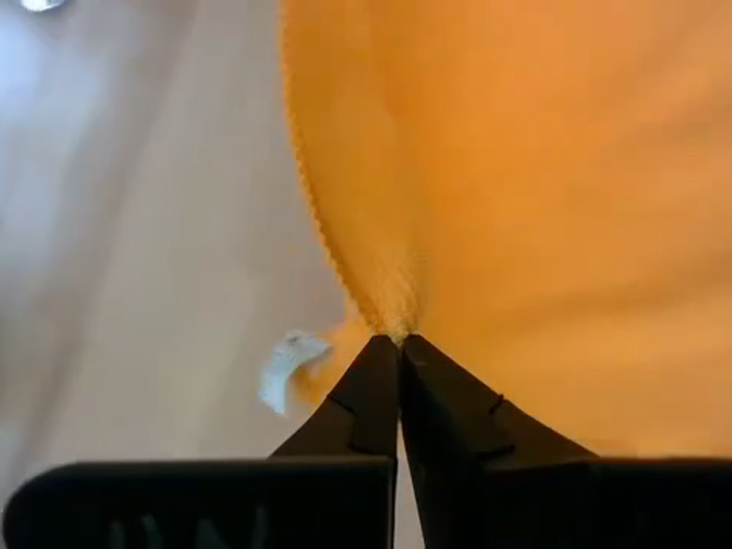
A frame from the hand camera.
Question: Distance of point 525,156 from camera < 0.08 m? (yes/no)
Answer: no

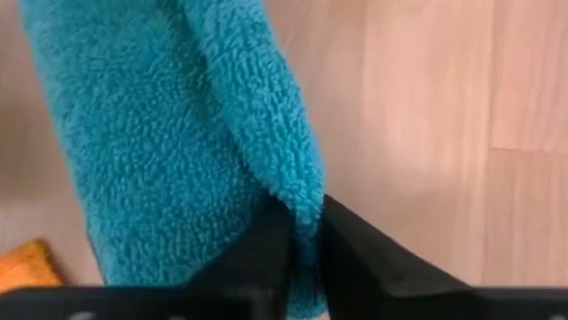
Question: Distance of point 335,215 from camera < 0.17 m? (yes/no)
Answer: yes

